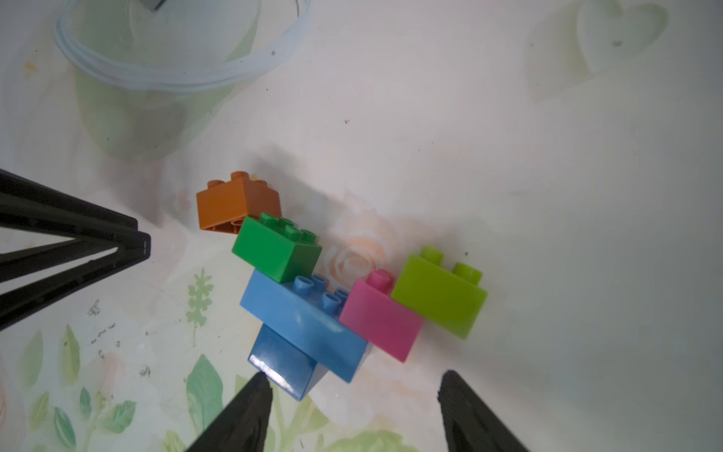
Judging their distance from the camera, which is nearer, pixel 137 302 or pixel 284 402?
pixel 284 402

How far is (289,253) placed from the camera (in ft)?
0.41

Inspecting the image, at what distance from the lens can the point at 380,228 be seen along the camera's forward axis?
146 mm

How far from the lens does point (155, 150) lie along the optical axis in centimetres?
20.4

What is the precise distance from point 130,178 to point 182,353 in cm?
14.0

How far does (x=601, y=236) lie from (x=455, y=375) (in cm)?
9.4

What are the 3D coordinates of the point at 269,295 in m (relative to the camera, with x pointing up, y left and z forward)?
(-0.028, 0.043, 0.128)

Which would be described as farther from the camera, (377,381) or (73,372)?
(73,372)

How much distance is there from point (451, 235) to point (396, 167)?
47 millimetres

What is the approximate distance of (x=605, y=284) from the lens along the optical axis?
114mm

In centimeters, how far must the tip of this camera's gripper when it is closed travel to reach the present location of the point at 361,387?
5.7

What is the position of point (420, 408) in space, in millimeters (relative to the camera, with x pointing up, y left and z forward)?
(-85, -35, 134)

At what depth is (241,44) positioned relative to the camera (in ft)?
0.61

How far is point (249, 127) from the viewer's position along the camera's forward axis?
0.18m

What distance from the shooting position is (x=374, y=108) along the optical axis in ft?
0.50

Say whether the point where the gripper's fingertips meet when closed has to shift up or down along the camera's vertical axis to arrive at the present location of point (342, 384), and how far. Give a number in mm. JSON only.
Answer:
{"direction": "down", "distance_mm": 30}

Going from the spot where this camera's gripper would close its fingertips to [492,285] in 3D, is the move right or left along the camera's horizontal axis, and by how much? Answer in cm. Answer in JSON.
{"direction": "right", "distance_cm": 6.9}

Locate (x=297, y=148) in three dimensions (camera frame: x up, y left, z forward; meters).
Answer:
(0.053, 0.038, 0.165)

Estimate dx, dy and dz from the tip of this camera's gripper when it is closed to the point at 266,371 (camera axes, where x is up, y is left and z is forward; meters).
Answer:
(-0.013, 0.045, 0.032)

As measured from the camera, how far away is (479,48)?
5.36 inches

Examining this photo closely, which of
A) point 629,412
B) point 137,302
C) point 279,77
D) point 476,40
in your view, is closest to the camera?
point 629,412

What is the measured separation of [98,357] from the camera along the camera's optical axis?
20.7 cm

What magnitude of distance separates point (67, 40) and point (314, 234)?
1.083 ft

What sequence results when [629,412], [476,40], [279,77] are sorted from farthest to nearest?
[279,77] → [476,40] → [629,412]

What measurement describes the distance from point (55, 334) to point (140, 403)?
11.7 cm

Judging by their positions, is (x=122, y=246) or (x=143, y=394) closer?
(x=122, y=246)

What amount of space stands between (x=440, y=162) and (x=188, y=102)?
19.4cm
